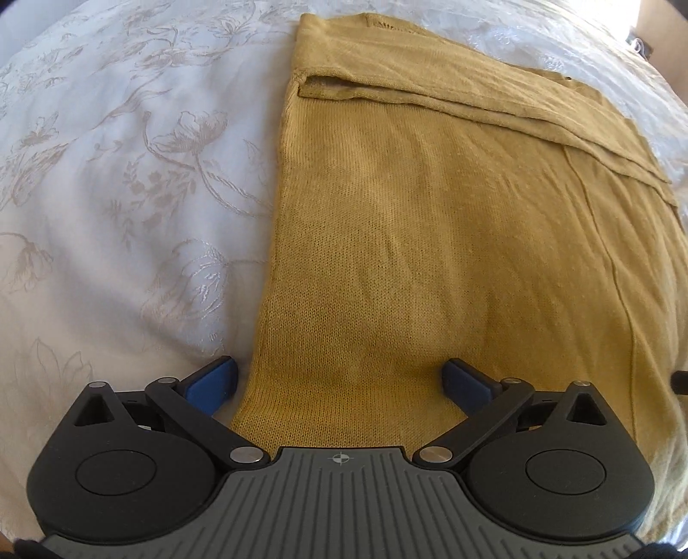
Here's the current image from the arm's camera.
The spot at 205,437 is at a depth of 6 centimeters.
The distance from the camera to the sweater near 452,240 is 14 centimeters.
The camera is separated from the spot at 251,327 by 12 centimeters.
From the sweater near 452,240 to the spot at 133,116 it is 22 centimeters.
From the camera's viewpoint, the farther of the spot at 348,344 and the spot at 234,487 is the spot at 348,344.
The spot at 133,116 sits 16 centimeters from the camera.
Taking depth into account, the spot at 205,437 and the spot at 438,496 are 5 centimeters apart.
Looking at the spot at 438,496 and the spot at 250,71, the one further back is the spot at 250,71.
